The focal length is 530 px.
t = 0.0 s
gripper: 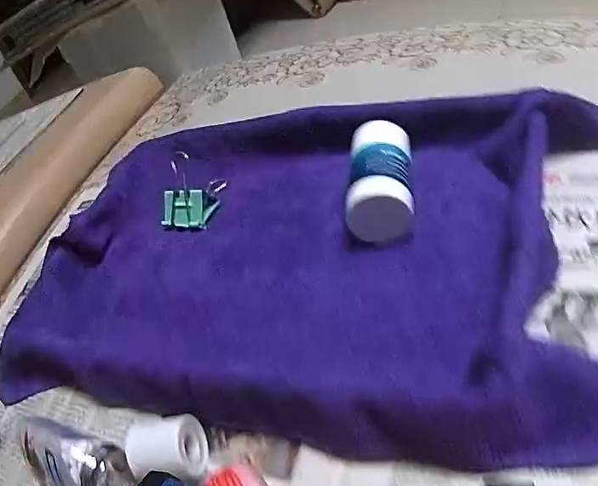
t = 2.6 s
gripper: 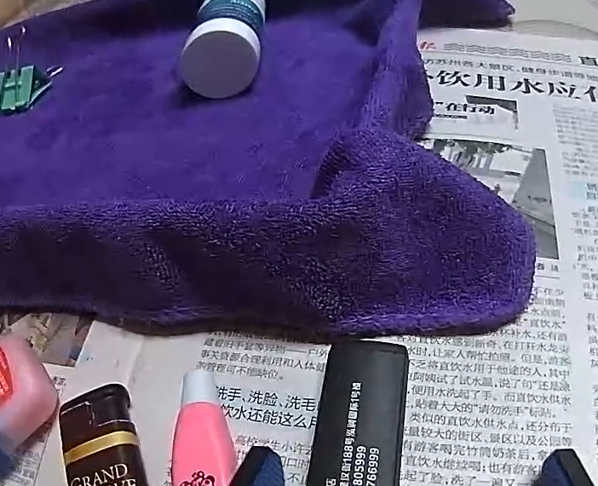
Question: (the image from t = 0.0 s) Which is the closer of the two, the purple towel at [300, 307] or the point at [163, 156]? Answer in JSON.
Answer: {"value": "purple towel at [300, 307]"}

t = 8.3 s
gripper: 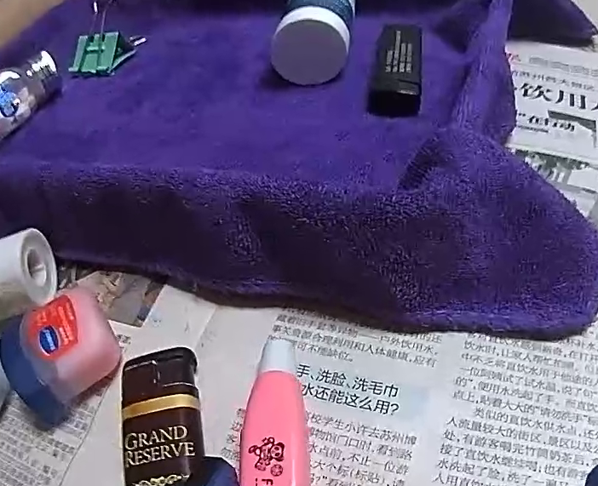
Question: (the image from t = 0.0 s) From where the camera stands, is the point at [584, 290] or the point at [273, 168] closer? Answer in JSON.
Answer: {"value": "point at [584, 290]"}

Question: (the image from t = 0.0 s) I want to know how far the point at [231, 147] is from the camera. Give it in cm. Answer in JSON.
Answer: {"value_cm": 40.8}

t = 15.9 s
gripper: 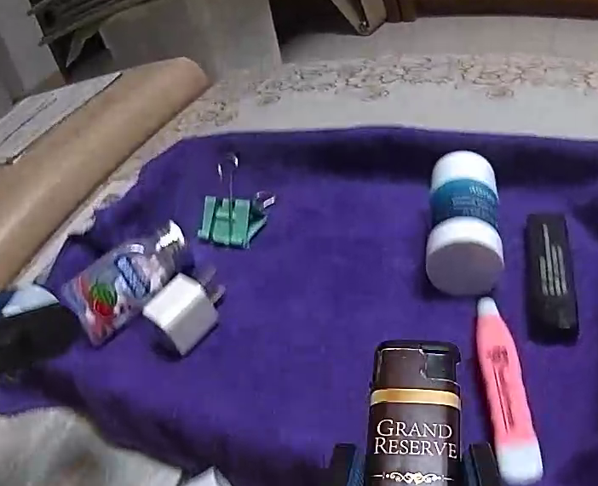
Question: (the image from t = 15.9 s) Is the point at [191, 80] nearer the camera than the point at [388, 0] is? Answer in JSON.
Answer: {"value": true}

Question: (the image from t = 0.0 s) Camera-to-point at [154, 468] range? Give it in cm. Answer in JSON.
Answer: {"value_cm": 22.0}

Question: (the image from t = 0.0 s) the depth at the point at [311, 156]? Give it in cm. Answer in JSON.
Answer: {"value_cm": 38.1}

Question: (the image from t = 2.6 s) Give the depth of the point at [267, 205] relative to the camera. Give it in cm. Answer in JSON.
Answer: {"value_cm": 13.1}

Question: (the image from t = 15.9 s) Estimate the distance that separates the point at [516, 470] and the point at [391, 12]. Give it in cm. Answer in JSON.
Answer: {"value_cm": 216.4}

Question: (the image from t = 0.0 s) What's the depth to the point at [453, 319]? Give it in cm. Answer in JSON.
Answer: {"value_cm": 23.5}

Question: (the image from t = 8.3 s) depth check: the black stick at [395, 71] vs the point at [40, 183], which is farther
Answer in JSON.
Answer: {"value": "black stick at [395, 71]"}

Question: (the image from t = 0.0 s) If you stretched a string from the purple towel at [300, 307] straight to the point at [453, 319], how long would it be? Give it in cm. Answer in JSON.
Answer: {"value_cm": 8.4}

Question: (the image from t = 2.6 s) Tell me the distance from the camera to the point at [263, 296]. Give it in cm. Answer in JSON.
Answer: {"value_cm": 14.0}

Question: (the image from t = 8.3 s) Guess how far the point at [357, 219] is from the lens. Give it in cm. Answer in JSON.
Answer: {"value_cm": 13.3}

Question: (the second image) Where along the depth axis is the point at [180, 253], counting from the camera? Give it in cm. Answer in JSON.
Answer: {"value_cm": 14.1}

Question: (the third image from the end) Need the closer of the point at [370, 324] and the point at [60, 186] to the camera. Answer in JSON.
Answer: {"value": "point at [370, 324]"}

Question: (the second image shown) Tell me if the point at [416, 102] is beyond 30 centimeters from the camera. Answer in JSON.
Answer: {"value": false}

